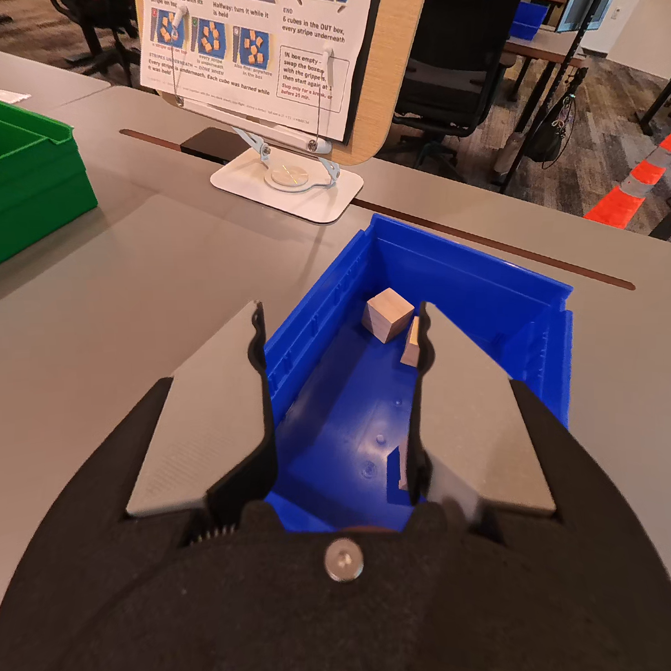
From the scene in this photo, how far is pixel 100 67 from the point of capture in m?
2.455

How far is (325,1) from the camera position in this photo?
325mm

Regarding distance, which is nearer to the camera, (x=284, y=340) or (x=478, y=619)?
(x=478, y=619)

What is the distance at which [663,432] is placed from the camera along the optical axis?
342 millimetres

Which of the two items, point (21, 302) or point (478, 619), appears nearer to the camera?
point (478, 619)

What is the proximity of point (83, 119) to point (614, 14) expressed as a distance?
22.454 ft

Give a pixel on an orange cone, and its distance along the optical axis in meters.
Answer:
(646, 171), 1.350 meters

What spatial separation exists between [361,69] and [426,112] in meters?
1.713

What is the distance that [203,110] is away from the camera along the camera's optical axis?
0.415 metres

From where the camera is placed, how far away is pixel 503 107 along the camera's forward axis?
307.9cm

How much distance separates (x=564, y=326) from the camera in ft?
0.928

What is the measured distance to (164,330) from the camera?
363 millimetres

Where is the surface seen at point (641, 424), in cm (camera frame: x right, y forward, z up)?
(32.9, 34.6, -9.5)

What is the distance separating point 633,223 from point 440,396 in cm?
282.4

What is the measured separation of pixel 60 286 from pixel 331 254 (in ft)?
1.067

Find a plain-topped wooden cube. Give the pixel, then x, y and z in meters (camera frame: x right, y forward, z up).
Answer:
[387, 313], at (0.057, 0.353, 0.024)

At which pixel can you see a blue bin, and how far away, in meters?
(472, 264), 0.341 meters

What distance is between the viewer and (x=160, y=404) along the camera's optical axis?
83mm

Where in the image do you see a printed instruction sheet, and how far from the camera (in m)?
(256, 27), 0.359 m

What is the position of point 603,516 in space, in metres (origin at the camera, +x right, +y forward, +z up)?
(0.049, 0.058, -0.033)

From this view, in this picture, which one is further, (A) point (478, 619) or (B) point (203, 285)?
(B) point (203, 285)
